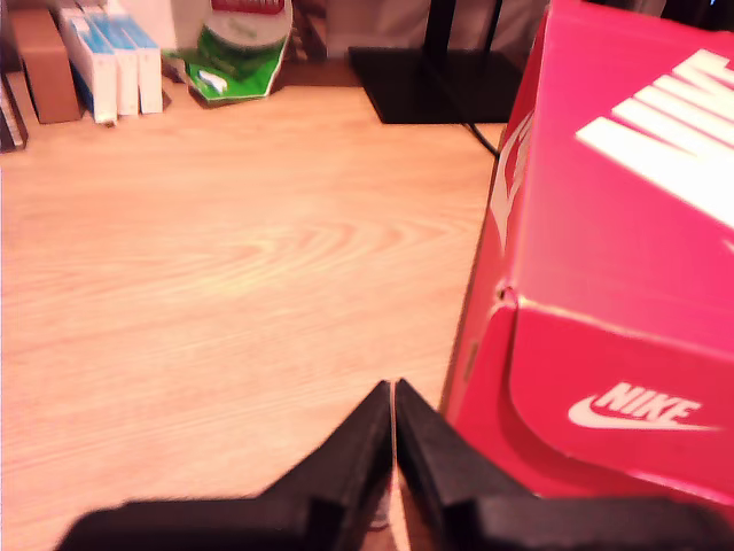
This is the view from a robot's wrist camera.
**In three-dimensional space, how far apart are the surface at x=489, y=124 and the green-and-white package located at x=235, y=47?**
9.8 inches

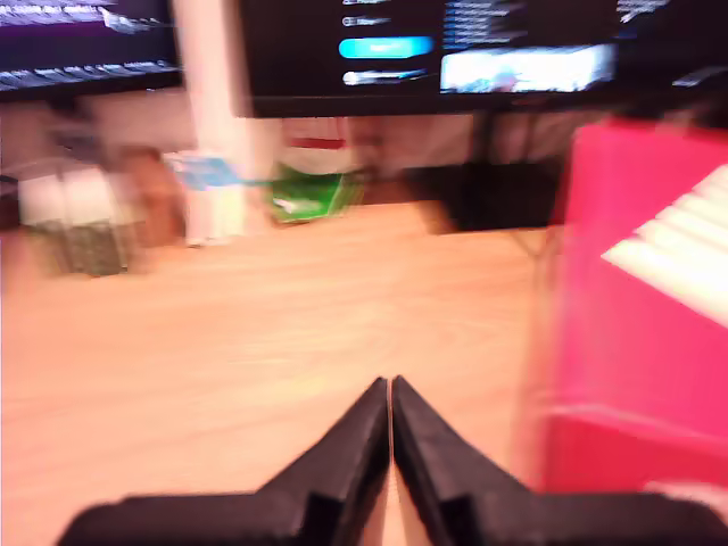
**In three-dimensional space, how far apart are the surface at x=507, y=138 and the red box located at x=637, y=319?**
20.6 inches

